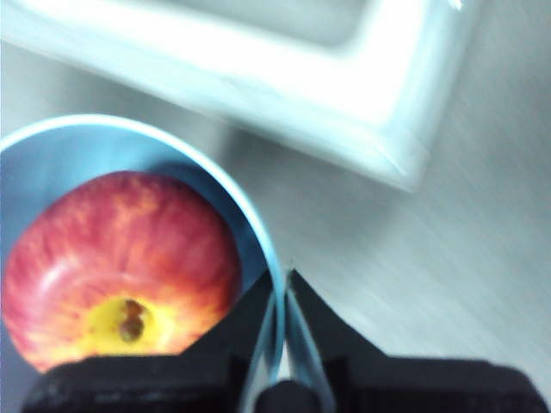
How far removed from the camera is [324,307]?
0.10 meters

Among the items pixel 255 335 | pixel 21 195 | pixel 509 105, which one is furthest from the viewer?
pixel 509 105

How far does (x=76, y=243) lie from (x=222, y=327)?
5.4cm

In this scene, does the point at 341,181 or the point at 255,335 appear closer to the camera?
the point at 255,335

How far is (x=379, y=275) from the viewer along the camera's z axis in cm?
21.7

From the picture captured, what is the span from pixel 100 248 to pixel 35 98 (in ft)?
0.74

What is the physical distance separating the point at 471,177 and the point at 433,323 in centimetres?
8.0

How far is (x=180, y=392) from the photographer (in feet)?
0.17

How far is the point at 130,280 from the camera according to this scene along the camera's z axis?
113mm

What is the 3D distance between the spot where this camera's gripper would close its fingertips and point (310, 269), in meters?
0.10

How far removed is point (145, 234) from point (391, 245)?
14.3cm

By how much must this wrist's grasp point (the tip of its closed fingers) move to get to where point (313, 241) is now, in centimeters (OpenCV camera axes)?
(1.9, -0.5, 9.3)

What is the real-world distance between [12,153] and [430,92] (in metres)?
0.19

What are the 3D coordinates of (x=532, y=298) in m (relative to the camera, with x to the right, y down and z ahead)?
(0.126, 0.047, 0.197)

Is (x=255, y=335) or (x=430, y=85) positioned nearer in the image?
(x=255, y=335)

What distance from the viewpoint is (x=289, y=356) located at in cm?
11.0

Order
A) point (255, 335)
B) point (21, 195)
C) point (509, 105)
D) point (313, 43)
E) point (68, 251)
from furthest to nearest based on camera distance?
point (313, 43) > point (509, 105) > point (21, 195) > point (68, 251) > point (255, 335)

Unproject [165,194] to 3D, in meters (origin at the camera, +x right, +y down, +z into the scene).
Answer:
(-0.038, -0.004, 0.126)

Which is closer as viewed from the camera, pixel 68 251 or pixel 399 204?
pixel 68 251

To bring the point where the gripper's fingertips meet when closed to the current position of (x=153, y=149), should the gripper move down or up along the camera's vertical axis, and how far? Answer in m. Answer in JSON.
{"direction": "up", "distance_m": 0.046}

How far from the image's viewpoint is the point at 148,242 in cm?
11.5

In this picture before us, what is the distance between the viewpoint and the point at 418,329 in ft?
0.69

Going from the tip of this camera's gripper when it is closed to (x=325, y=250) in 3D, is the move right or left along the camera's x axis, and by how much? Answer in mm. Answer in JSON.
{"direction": "right", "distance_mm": 25}

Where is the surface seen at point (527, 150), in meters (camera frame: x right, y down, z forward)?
(0.124, -0.028, 0.198)

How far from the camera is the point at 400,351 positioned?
21.3 centimetres

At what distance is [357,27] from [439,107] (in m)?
0.06

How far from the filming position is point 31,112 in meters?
0.28
